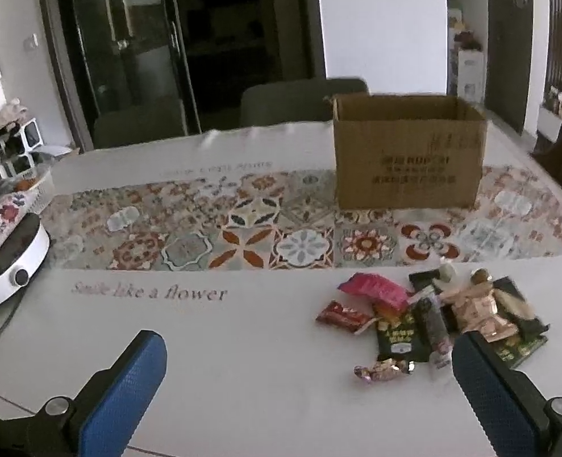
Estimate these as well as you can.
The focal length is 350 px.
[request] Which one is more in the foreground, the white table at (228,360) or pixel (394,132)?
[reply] I'd say the white table at (228,360).
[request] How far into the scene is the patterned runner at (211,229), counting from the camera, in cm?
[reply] Somewhere near 56.5 centimetres.
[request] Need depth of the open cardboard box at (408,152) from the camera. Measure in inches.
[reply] 18.7 inches from the camera.
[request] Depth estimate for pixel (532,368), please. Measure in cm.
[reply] It's roughly 27.1 centimetres from the lens.
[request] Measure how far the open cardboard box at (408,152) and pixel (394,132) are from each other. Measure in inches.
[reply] They're about 1.6 inches apart.
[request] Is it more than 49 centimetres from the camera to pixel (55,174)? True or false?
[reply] True.
